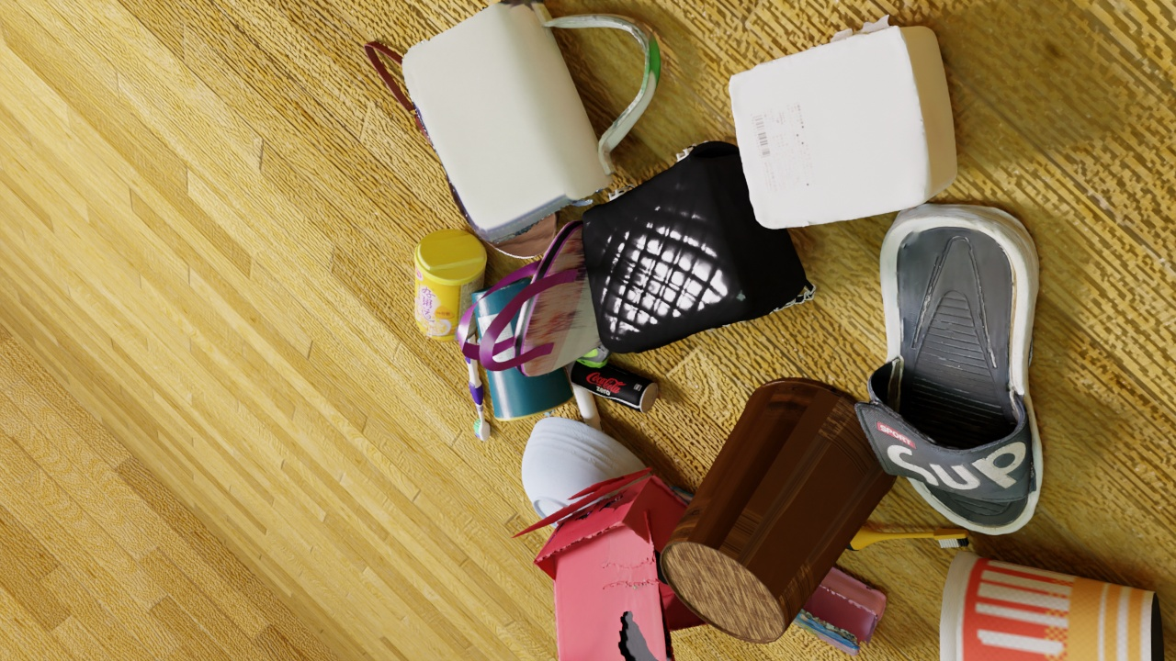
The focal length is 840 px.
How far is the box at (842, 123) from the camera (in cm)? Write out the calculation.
Edge pixels: (738, 148), (950, 98)
Physical size ≈ 12.7 cm
Apparent size = sqrt((950 - 738)^2 + (148 - 98)^2) = 218 px
Depth = focal length * physical size / apparent size = 840 * 12.7 / 218 = 48.9 cm
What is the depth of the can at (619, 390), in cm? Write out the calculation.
Edge pixels: (572, 367), (656, 399)
Physical size ≈ 8.4 cm
Apparent size = sqrt((656 - 572)^2 + (399 - 367)^2) = 90 px
Depth = focal length * physical size / apparent size = 840 * 8.4 / 90 = 78.4 cm
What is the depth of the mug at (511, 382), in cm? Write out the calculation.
Edge pixels: (502, 287), (536, 414)
Physical size ≈ 12.3 cm
Apparent size = sqrt((536 - 502)^2 + (414 - 287)^2) = 131 px
Depth = focal length * physical size / apparent size = 840 * 12.3 / 131 = 78.9 cm
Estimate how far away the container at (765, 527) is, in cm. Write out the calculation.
Edge pixels: (852, 398), (694, 613)
Physical size ≈ 20.4 cm
Apparent size = sqrt((852 - 694)^2 + (613 - 398)^2) = 267 px
Depth = focal length * physical size / apparent size = 840 * 20.4 / 267 = 64.2 cm
